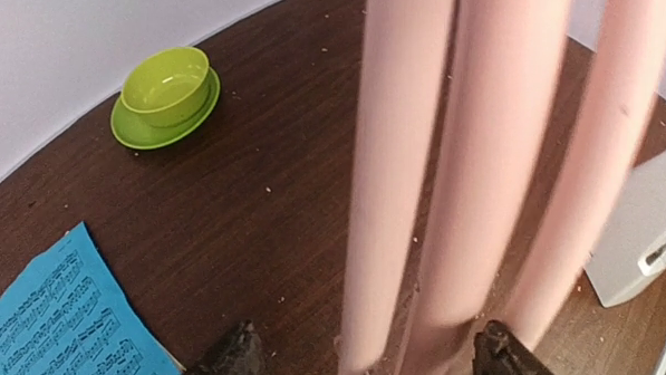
How much should the claw move across and up or down to aim at the blue sheet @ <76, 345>? Give it in cm. A rough figure will do.

Left 28 cm, then down 19 cm

How much should the claw move across and up or down to aim at the pink tube @ <589, 153>? Give it in cm. A rough figure will do.

Right 4 cm, then up 6 cm

In order to align with the green cup, should the arm translate left or right?

Left

Along the approach direction, how far is the green cup past the fingertips? Give it in cm. A rough figure will do.

About 36 cm

Tell me the along-axis distance from the gripper's tips to the blue sheet. Give it in cm. A rough figure will do.

About 8 cm

